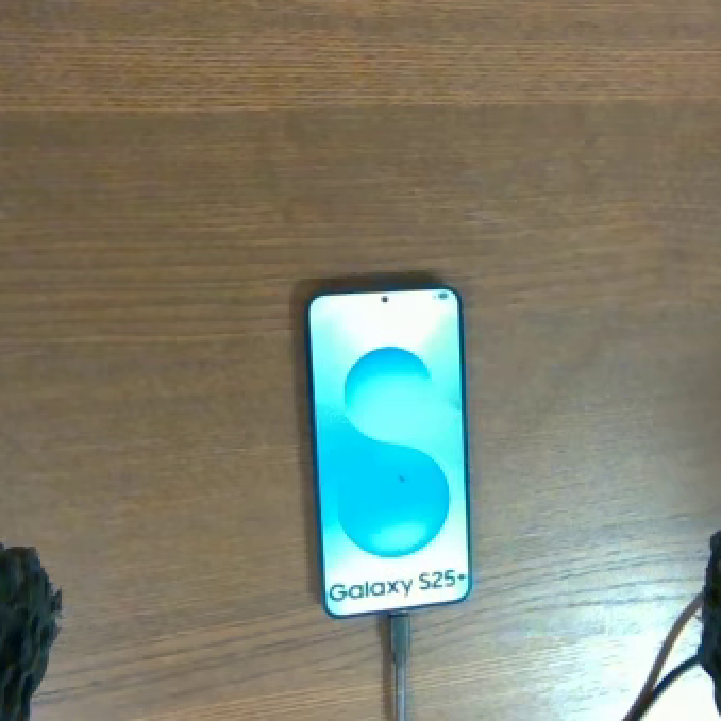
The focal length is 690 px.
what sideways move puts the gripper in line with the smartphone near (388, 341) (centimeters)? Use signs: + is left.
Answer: -0.3
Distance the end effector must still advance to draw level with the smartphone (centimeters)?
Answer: 22.2
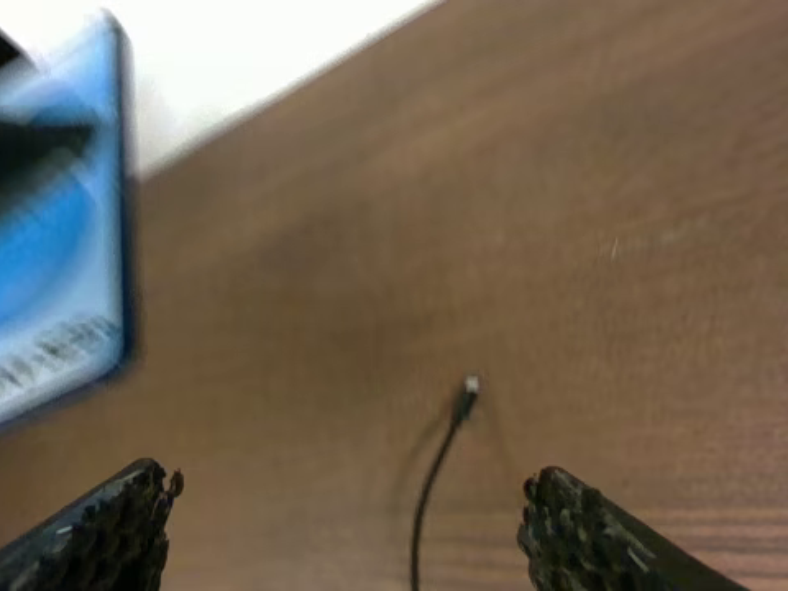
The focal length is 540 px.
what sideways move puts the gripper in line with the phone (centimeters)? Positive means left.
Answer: +8.8
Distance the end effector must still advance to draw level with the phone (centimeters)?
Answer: 5.4
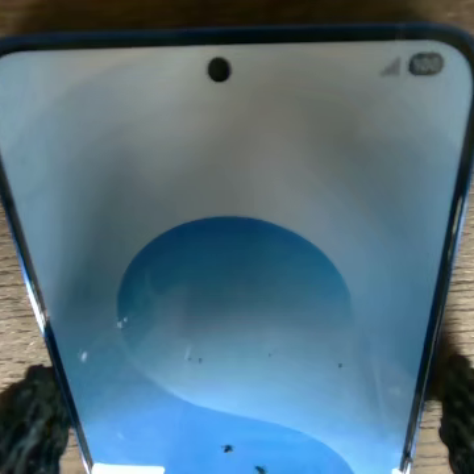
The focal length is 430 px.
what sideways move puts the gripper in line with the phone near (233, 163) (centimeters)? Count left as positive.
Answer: +0.3
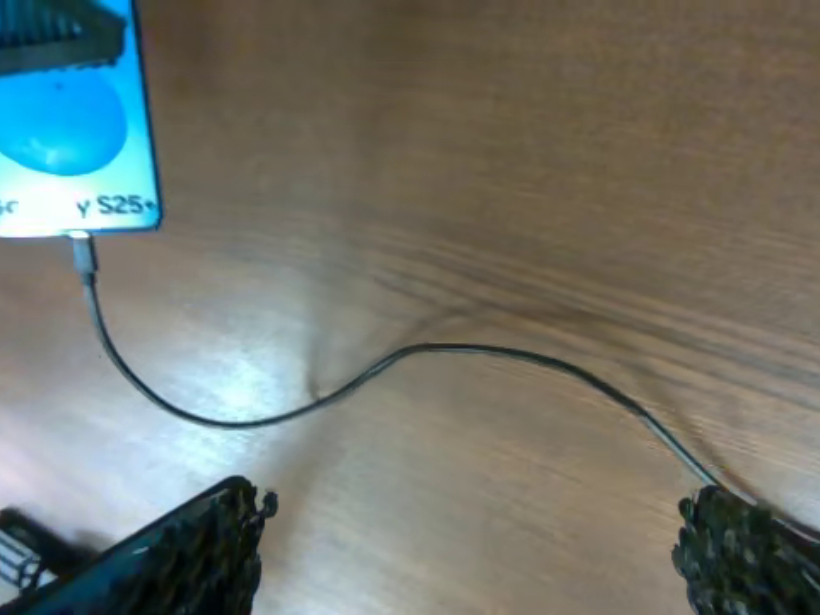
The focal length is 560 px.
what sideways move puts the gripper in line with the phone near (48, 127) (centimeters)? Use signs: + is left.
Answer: +18.5
